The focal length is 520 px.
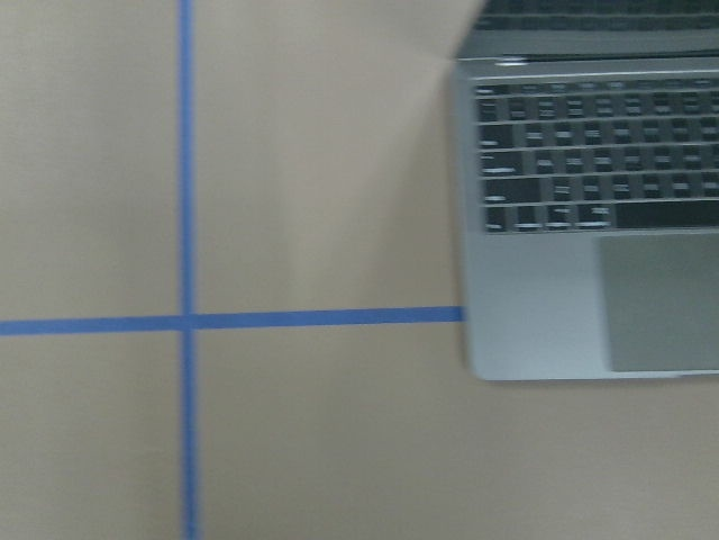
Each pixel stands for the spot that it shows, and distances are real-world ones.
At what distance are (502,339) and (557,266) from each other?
59mm

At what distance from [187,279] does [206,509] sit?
14.9 cm

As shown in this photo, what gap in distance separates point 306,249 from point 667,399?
0.251m

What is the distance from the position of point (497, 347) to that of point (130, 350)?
24.2cm

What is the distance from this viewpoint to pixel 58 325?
0.355 metres

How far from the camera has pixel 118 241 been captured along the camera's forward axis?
1.181ft

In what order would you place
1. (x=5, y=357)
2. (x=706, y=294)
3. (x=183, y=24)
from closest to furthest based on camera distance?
1. (x=706, y=294)
2. (x=5, y=357)
3. (x=183, y=24)

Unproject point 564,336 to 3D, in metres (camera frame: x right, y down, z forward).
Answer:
(0.130, 0.041, 0.331)

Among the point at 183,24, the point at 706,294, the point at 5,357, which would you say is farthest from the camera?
the point at 183,24

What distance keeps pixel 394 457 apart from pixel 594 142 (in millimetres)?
244

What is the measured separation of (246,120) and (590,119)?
0.235m

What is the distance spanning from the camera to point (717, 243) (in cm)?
33.3

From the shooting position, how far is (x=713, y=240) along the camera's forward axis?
0.333 meters

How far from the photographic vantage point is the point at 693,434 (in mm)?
324

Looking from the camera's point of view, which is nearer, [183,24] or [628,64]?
[628,64]

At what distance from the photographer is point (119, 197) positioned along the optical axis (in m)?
0.364

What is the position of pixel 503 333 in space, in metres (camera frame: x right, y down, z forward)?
(0.092, 0.039, 0.333)

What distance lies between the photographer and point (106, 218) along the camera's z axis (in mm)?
362

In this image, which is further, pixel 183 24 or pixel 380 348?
pixel 183 24

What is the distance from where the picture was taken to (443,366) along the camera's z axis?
33.7 cm

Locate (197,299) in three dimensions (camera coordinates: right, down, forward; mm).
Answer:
(-109, 19, 352)

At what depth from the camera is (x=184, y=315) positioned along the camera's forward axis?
1.151 feet

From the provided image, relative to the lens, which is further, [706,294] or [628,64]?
[628,64]
